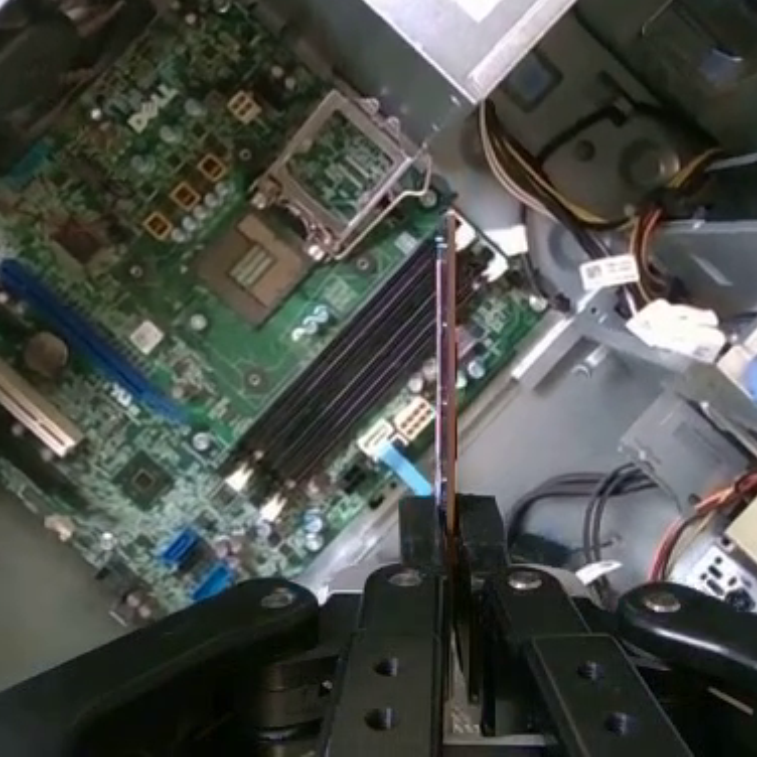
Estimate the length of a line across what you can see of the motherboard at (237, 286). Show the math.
Actual size: about 24.9 cm
Opposite edges: (29, 508), (391, 123)
Apparent size = sqrt((391 - 29)^2 + (508 - 123)^2) = 528 px
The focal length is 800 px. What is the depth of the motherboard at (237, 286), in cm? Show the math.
Depth = focal length * actual size / apparent size = 800 * 24.9 / 528 = 37.7 cm
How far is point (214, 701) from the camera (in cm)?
9.6
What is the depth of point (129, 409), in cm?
37.8
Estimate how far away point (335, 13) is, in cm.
27.5
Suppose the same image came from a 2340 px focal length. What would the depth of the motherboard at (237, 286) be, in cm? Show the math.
Depth = focal length * actual size / apparent size = 2340 * 24.9 / 528 = 110.4 cm
